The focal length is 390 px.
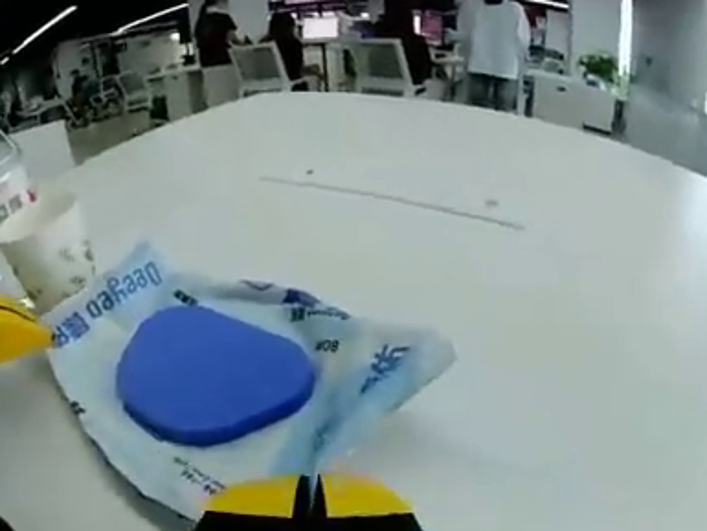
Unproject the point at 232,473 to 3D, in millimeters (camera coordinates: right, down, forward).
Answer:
(-44, 78, 125)

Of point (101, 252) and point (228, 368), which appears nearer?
point (228, 368)

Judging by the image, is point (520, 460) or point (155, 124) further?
point (155, 124)

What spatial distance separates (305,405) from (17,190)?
0.833ft

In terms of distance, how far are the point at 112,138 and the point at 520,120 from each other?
4.40 metres

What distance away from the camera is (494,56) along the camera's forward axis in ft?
6.96

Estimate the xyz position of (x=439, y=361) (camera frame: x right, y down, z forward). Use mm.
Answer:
(33, 36, 142)

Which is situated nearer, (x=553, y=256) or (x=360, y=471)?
(x=360, y=471)

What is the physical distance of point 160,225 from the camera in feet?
1.10

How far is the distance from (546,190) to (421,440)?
1.165 feet

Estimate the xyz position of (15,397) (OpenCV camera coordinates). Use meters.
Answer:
(-0.205, 0.076, 0.160)

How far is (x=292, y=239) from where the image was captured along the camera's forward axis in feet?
1.00

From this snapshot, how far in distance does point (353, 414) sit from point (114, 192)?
0.45 metres

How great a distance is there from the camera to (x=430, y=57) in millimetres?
2356

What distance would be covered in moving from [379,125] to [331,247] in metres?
0.40

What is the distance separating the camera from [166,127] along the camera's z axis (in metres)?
0.75

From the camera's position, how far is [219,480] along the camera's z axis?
0.401 feet

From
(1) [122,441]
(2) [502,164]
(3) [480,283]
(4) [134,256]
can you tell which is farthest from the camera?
(2) [502,164]

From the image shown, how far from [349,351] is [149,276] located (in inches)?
5.89

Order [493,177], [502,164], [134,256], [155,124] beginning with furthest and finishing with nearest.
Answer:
[155,124] → [502,164] → [493,177] → [134,256]

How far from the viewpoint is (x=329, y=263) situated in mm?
274

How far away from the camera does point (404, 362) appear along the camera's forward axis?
141 millimetres

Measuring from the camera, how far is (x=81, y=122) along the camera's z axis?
4135 millimetres
